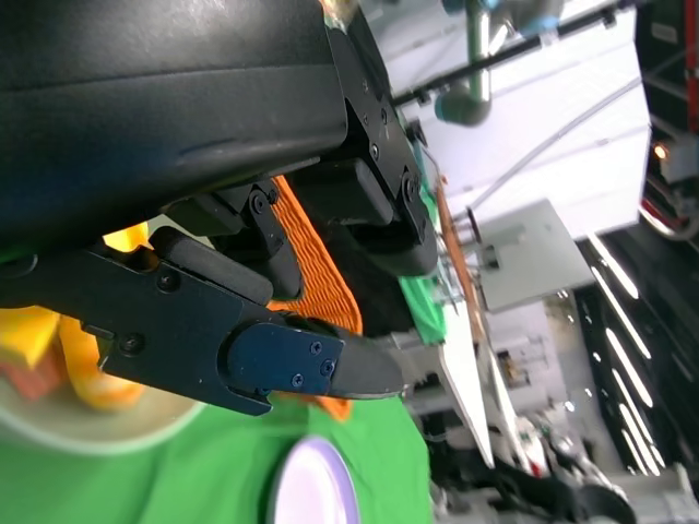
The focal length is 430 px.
[request] Work out how far pixel (460, 159) is from the camera's viewpoint.
a. 13 ft
b. 6 ft
c. 3 ft
[reply] b
[request] I want the one farther from the camera, pixel (627, 254) or pixel (495, 486).
a. pixel (627, 254)
b. pixel (495, 486)
[reply] a
[request] what depth is pixel (482, 277) at
a. 3 ft
b. 7 ft
c. 5 ft
[reply] c
[request] Next: depth of pixel (668, 108) minus depth of pixel (534, 250).
a. 11 ft
b. 5 ft
[reply] b
[request] how far pixel (668, 108) from pixel (495, 486)
a. 5 ft
b. 9 ft
[reply] b
